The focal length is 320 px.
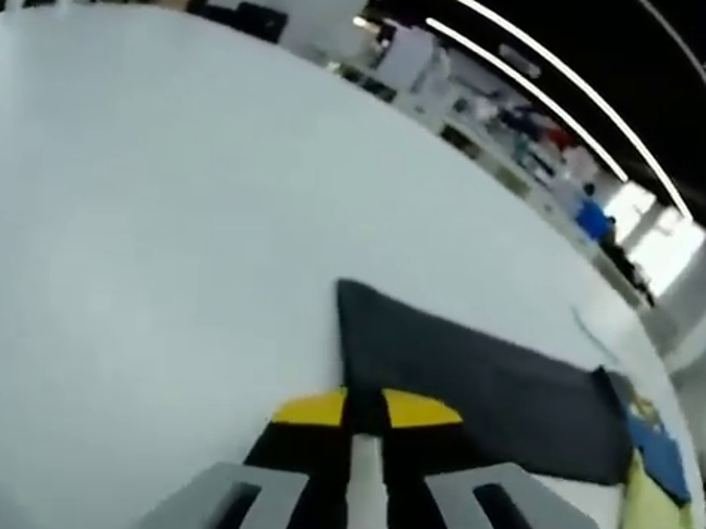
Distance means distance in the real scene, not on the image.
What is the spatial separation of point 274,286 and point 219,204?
0.069 meters

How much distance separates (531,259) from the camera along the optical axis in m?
0.449

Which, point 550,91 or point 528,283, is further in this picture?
point 550,91

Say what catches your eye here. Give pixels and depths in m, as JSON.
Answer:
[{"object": "dark sleeve", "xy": [483, 378], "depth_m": 0.185}]

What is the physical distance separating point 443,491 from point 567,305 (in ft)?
1.490

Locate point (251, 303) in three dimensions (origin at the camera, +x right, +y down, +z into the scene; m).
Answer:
(-0.048, 0.019, 0.145)

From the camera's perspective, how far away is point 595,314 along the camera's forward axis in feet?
1.508

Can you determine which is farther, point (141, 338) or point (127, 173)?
point (127, 173)

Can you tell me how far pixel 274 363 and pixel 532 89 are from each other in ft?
22.142

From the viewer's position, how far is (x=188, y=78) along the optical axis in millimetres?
322

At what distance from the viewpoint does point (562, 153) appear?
5.128 meters

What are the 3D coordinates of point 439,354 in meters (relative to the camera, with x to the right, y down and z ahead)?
(0.052, 0.055, 0.182)

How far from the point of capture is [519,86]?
4.954 meters

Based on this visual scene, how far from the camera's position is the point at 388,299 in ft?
0.651

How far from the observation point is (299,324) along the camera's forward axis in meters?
0.150

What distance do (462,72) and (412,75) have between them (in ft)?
14.836

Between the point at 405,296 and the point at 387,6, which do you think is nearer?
the point at 405,296

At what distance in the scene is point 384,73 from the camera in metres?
1.897
